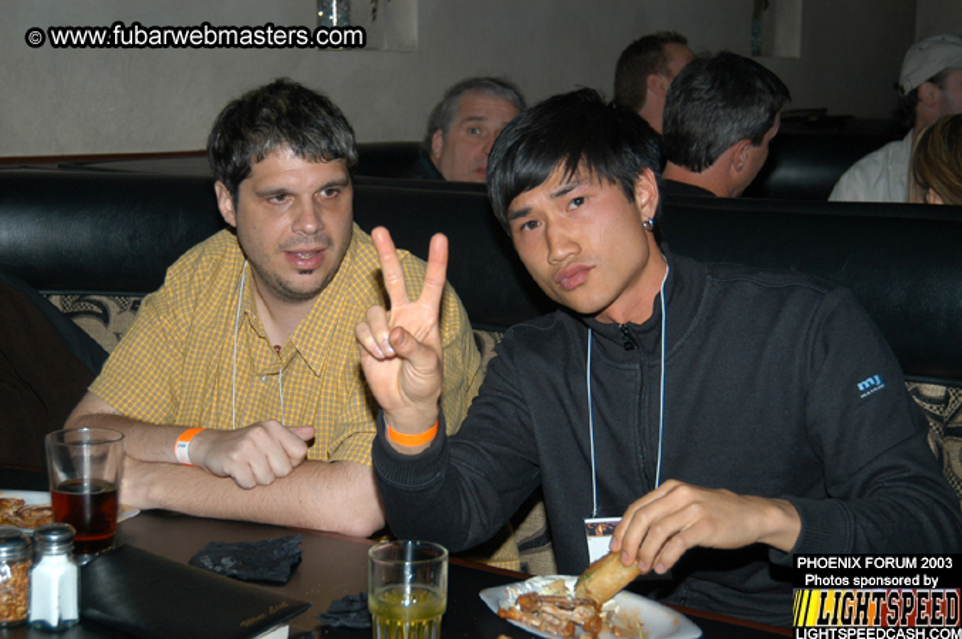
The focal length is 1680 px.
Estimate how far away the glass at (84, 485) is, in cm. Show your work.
Edge pixels: (85, 427), (85, 558)
Real size ~ 13.3 cm
Size in the image = 558 - 427 = 131 px
Depth = focal length * real size / size in the image = 1680 * 13.3 / 131 = 170.6 cm
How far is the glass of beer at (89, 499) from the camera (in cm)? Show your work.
Edge pixels: (84, 427), (84, 554)
Real size ~ 13.0 cm
Size in the image = 554 - 427 = 127 px
Depth = focal length * real size / size in the image = 1680 * 13.0 / 127 = 172.0 cm
